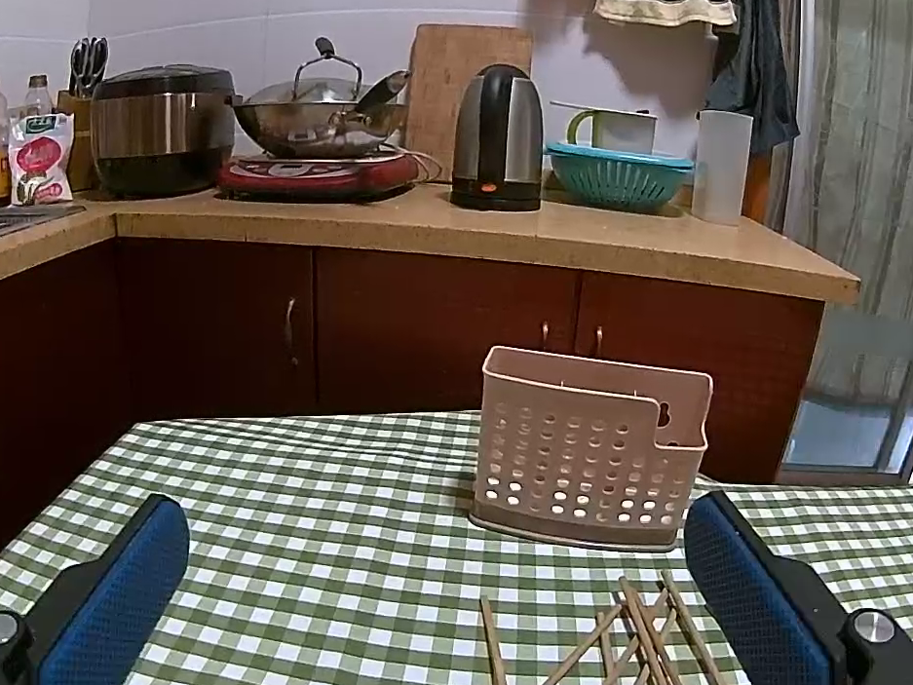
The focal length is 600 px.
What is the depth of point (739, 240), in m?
0.88
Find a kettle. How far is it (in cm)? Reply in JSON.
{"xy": [500, 106], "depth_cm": 85.3}
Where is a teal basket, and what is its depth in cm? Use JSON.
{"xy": [614, 180], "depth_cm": 99.9}
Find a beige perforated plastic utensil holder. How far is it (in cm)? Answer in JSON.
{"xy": [592, 449], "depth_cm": 44.5}
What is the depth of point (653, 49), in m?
1.15
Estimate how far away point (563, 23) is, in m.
1.16
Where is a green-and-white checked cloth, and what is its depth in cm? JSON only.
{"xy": [311, 677], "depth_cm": 33.4}
